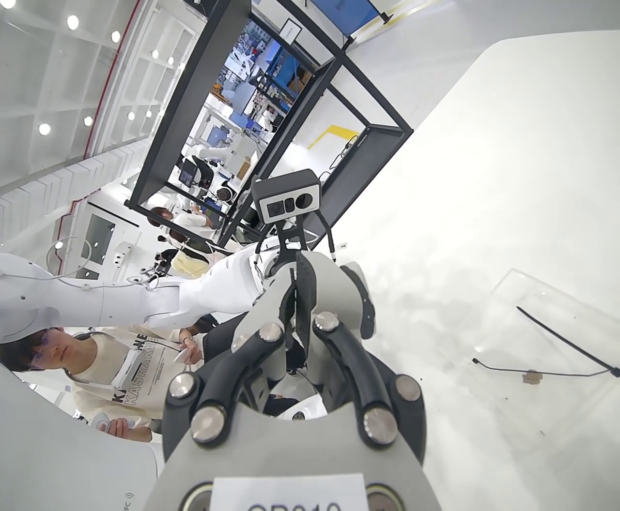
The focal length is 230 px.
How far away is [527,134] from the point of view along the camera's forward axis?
10.29 inches

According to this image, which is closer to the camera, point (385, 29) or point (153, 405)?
point (153, 405)

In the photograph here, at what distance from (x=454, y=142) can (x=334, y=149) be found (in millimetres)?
2148

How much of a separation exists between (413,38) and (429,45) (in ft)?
1.427

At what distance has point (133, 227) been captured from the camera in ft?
10.196

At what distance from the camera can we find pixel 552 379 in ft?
0.545

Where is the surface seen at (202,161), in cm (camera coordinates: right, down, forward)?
(-73.9, -69.0, 168.2)

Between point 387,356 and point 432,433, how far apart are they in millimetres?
88

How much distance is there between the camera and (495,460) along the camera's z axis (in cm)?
17.2

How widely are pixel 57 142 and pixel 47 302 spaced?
161.19 inches

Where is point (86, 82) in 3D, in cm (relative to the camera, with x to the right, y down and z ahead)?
(-290.9, -235.9, 282.4)

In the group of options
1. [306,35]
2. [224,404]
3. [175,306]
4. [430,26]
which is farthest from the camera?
[306,35]

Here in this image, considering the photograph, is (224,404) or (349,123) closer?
(224,404)

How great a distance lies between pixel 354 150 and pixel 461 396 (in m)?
1.010

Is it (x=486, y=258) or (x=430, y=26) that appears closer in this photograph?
(x=486, y=258)

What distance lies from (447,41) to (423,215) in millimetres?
2141

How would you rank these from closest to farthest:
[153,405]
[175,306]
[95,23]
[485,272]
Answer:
[485,272], [175,306], [153,405], [95,23]

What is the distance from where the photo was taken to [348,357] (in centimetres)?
7.3

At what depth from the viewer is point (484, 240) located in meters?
0.255

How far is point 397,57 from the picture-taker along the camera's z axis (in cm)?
207.8

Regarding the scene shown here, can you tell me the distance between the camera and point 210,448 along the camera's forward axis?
0.178 feet

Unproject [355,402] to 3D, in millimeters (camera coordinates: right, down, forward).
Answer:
(14, 40, 64)

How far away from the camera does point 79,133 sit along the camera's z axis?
3115 mm
